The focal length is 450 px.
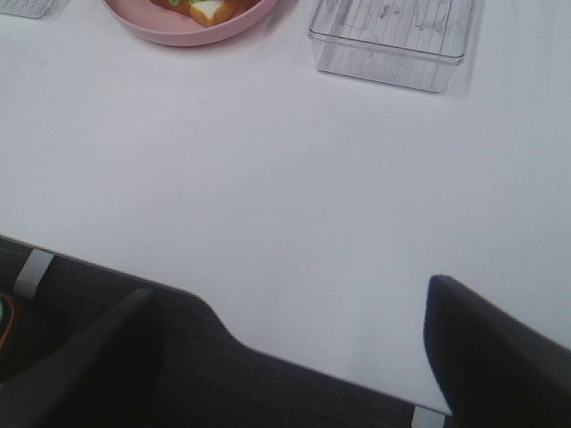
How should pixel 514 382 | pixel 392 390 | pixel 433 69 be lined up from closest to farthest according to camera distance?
pixel 514 382, pixel 392 390, pixel 433 69

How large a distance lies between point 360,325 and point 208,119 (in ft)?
0.743

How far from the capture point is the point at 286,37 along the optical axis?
0.450m

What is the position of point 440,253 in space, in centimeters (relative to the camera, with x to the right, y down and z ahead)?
(11.8, 4.3, 34.1)

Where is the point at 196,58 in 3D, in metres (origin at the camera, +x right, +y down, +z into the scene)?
(-0.088, -0.139, 0.446)

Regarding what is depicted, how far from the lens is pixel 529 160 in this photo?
37.2 centimetres

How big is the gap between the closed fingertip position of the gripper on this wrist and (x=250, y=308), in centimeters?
22.0

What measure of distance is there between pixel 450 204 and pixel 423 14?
21.0cm

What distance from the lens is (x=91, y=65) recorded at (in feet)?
1.479

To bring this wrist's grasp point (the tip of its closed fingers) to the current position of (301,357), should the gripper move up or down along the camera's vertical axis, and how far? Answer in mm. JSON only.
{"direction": "down", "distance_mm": 81}

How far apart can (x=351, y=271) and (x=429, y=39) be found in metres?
0.247

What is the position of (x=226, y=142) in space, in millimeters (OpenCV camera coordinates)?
(-53, -50, 400)

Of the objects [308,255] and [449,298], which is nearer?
[449,298]

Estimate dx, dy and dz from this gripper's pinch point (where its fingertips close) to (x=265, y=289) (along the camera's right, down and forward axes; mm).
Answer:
(-15, 39, 218)

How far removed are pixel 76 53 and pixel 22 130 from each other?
0.325ft

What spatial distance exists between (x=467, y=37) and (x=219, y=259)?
0.295 metres

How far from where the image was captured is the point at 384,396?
30.9 centimetres

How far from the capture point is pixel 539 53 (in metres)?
0.420

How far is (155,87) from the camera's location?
43.3 cm

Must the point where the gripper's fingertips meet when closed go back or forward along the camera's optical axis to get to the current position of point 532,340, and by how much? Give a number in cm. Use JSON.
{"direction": "back", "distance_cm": 3.4}

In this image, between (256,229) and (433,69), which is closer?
(256,229)

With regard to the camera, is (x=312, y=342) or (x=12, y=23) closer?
(x=312, y=342)

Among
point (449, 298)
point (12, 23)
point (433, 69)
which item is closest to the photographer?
point (449, 298)

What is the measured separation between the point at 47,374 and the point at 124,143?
35.5 centimetres

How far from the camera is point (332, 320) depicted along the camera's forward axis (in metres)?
0.324

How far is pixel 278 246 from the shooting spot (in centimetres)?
35.3

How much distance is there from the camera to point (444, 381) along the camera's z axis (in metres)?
0.108
